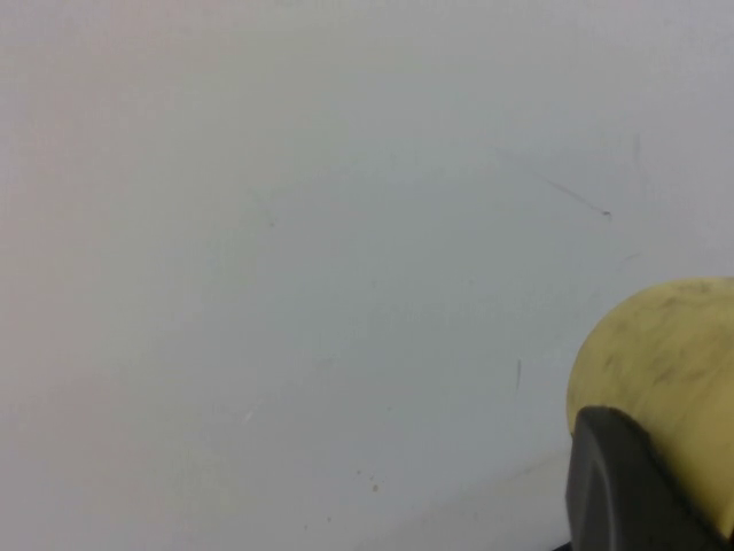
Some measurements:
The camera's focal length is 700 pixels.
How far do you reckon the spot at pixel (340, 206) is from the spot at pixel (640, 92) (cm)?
Roughly 27.0 centimeters.
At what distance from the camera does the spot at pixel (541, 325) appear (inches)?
Looks like 22.6 inches.
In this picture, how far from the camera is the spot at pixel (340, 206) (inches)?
Maybe 19.1 inches.
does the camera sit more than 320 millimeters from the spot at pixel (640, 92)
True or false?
True
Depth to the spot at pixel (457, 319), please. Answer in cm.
That's 54.0 centimeters.
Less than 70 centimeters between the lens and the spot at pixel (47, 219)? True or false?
True
